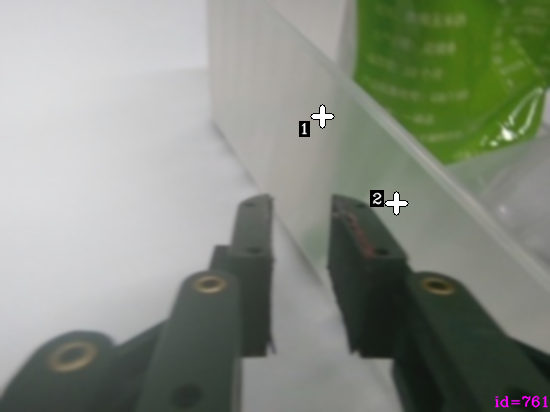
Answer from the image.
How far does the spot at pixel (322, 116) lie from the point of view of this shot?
12.5 cm
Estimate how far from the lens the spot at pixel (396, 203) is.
9.4 cm
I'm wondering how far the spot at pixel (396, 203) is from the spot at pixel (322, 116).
4.5 cm
